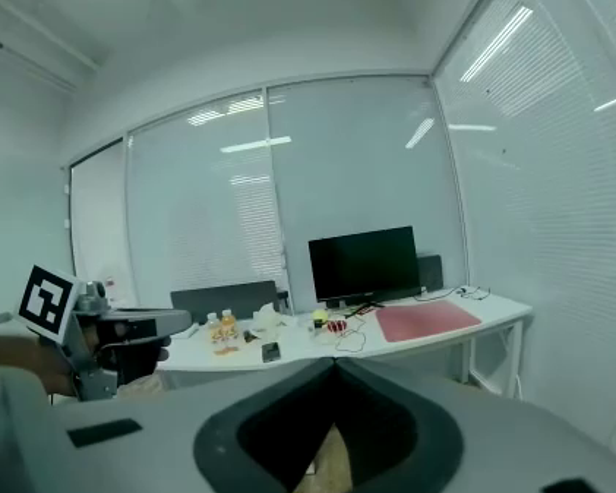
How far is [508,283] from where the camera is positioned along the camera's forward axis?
0.941 m

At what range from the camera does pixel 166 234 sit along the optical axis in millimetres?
1555

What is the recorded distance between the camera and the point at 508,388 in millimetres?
785

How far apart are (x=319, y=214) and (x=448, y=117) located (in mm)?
1166

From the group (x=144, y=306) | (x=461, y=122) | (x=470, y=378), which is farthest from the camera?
(x=144, y=306)

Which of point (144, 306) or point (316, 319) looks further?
point (144, 306)

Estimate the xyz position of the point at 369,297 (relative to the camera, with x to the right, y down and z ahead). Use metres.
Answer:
(0.388, 0.327, 1.350)

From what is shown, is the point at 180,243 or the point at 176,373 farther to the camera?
the point at 180,243

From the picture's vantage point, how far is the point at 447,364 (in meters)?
1.376

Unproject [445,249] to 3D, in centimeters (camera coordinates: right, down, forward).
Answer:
(94.1, 1.6, 135.1)

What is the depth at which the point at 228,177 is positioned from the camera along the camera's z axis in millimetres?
1496

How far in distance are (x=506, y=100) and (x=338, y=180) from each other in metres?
1.077

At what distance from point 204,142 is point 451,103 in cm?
178.9

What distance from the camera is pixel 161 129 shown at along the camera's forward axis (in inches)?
61.42

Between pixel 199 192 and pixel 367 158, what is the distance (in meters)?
1.201

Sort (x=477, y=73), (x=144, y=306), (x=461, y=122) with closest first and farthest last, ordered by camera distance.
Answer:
(x=477, y=73) → (x=461, y=122) → (x=144, y=306)

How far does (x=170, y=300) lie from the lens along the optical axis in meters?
1.557

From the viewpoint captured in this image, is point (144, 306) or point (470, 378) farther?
point (144, 306)

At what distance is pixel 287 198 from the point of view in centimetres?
145.7

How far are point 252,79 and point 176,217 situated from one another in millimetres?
1178

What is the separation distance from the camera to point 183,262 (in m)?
1.540

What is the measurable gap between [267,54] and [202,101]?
0.621 meters

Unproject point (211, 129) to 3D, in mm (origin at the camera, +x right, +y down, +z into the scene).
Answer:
(-734, -872, 1511)
